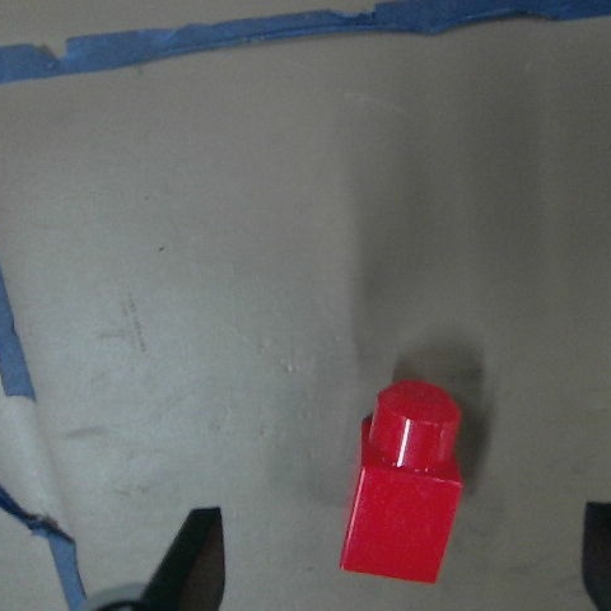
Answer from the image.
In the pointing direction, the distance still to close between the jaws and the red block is 16 mm.
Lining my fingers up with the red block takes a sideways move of 4 mm right.
